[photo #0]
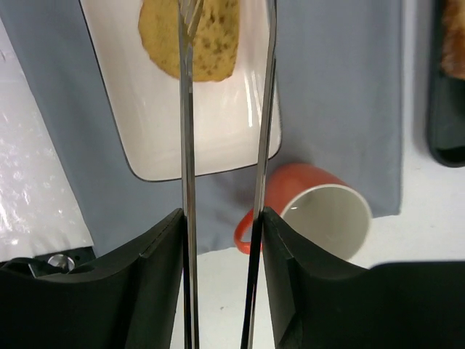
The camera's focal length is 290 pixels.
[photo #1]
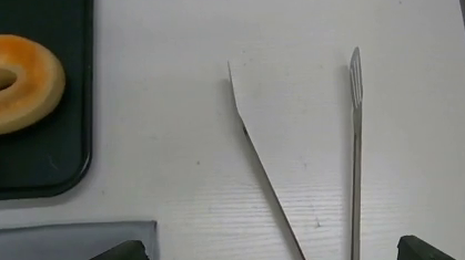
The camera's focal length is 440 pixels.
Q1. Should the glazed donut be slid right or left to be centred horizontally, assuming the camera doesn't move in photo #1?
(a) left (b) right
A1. b

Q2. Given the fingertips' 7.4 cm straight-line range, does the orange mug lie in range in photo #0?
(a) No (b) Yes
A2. a

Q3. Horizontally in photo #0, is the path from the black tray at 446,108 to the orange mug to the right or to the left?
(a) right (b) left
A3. b

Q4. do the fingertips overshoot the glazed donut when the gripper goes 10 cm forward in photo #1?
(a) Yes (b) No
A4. b

